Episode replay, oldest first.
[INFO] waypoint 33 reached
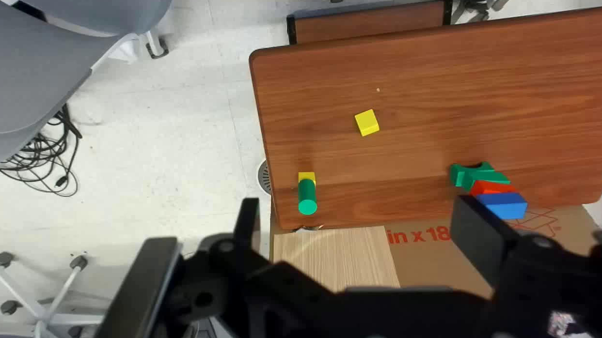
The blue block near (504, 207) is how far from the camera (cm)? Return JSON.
{"value_cm": 54.6}
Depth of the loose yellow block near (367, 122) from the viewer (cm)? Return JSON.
{"value_cm": 57.2}
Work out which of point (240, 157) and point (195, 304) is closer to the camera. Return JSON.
{"value": "point (195, 304)"}
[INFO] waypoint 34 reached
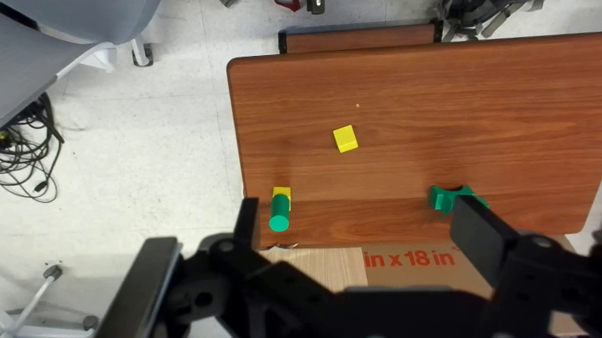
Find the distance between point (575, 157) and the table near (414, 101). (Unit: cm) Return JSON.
{"value_cm": 28.5}
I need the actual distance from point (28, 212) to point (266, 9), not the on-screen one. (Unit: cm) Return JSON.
{"value_cm": 141.6}
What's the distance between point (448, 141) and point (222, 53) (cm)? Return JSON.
{"value_cm": 93.5}
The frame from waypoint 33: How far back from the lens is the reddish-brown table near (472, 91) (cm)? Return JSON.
{"value_cm": 55.5}
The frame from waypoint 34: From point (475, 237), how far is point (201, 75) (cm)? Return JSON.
{"value_cm": 128.6}
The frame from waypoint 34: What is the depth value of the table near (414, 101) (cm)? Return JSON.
{"value_cm": 53.6}
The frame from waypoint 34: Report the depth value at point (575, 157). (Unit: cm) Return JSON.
{"value_cm": 57.3}
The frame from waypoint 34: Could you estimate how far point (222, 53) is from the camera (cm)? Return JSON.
{"value_cm": 125.7}
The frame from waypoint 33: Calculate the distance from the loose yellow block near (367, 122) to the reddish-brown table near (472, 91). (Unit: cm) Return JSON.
{"value_cm": 16.7}
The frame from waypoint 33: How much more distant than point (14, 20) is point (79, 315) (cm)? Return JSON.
{"value_cm": 135.3}
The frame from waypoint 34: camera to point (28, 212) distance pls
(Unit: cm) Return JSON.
{"value_cm": 162.1}
